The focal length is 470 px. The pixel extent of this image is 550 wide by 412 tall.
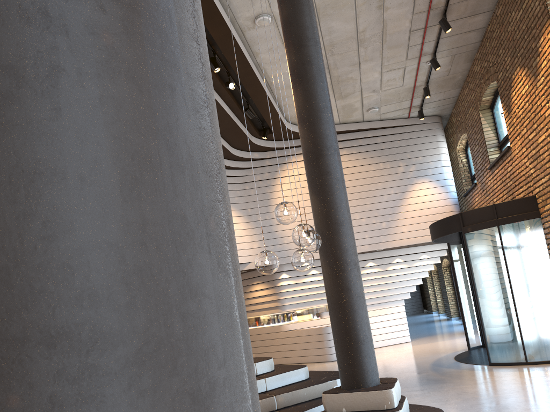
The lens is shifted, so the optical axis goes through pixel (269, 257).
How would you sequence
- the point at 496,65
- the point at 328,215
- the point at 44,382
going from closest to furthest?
the point at 44,382
the point at 328,215
the point at 496,65

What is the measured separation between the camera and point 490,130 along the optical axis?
10.3 meters

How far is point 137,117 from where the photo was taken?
0.29 metres

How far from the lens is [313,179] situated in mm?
4688

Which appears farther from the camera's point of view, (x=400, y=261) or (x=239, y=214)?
(x=400, y=261)

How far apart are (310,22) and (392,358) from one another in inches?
328

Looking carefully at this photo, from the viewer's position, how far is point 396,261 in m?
13.6

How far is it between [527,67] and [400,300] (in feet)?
26.2

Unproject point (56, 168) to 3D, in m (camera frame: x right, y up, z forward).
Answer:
(-0.11, 0.05, 0.25)

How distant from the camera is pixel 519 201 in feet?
26.3

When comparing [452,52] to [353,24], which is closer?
[353,24]

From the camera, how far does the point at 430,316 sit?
2434cm

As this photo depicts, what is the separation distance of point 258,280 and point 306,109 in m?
8.84

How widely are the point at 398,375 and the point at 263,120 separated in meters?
6.60

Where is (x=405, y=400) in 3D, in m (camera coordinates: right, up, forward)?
(1.28, -1.36, 4.47)

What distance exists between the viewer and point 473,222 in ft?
27.8

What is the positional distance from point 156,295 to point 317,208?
175 inches

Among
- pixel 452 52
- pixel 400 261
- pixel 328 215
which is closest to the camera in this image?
pixel 328 215

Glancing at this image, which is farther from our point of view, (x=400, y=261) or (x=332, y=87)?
(x=400, y=261)

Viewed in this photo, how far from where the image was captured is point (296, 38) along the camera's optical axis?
4.81 metres

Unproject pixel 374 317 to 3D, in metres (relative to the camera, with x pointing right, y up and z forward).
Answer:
(3.06, -1.78, 13.86)

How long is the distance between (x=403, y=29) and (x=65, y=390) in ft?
31.4

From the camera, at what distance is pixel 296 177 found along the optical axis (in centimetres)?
1281
